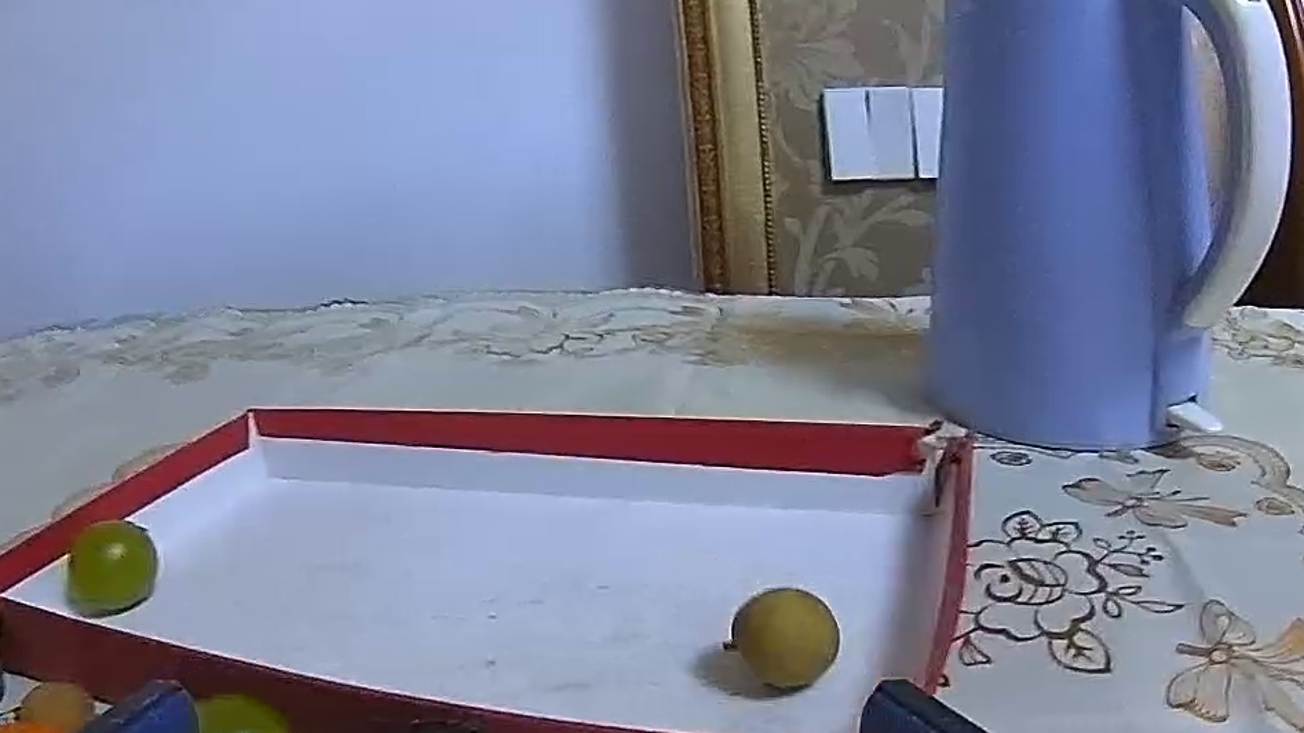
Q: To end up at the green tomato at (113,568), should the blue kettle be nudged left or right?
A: Left.
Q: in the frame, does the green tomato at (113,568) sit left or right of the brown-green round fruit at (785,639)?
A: Left.
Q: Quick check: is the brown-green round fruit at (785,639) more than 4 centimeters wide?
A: No.
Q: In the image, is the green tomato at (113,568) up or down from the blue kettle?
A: Down.
